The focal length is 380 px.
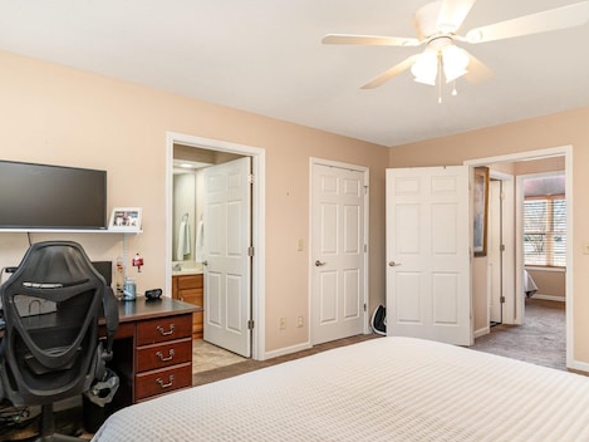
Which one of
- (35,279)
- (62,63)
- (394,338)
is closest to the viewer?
(35,279)

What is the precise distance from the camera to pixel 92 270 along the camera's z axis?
6.27 ft

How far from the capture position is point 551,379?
1.62m

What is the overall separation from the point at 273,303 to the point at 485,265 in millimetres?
3043

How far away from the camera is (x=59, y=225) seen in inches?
96.8

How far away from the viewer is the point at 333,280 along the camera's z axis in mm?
4500

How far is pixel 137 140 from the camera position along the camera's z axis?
298cm

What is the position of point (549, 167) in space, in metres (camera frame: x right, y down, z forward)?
(3.62, -0.75, 5.69)

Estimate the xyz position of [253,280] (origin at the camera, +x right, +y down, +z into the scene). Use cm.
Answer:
(-42, 60, 382)

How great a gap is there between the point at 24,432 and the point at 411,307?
12.7ft

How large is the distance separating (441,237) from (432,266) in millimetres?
353

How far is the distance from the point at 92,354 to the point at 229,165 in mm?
2596

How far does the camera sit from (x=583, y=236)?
372 centimetres

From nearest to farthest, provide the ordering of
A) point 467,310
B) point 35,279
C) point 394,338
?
point 35,279 → point 394,338 → point 467,310

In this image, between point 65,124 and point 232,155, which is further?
point 232,155

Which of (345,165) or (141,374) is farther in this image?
(345,165)

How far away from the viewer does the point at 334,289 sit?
4.50 metres

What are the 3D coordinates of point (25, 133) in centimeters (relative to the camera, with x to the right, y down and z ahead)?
(-179, -58, 247)

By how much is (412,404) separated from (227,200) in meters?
3.15

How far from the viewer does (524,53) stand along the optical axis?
2.65 meters

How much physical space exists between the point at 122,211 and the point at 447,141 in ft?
12.4

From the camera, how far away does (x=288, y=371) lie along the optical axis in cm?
162

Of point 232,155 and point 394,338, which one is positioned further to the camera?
point 232,155
